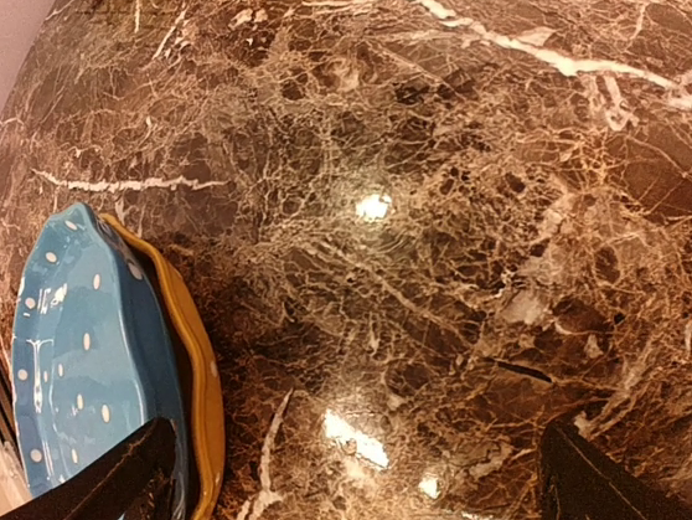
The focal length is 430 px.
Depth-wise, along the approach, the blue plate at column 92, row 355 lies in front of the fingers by 6.0 centimeters.
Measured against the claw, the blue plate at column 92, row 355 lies left.
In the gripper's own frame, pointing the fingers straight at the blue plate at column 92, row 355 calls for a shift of 11.9 centimeters to the left and 3.1 centimeters down.
